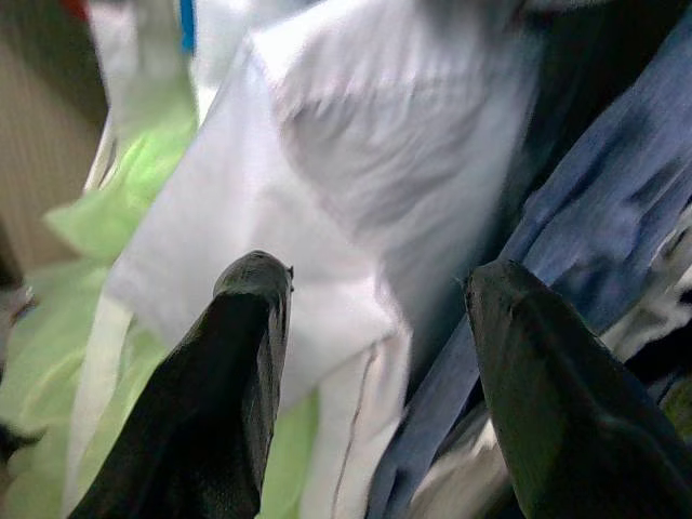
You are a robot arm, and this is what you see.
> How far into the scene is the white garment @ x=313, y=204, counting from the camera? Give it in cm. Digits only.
18
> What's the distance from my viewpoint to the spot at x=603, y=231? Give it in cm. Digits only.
15
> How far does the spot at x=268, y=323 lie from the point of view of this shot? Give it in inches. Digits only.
3
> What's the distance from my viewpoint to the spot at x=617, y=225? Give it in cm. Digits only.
14
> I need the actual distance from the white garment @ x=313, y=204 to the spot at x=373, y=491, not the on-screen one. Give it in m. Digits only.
0.23
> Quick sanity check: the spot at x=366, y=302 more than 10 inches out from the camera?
No
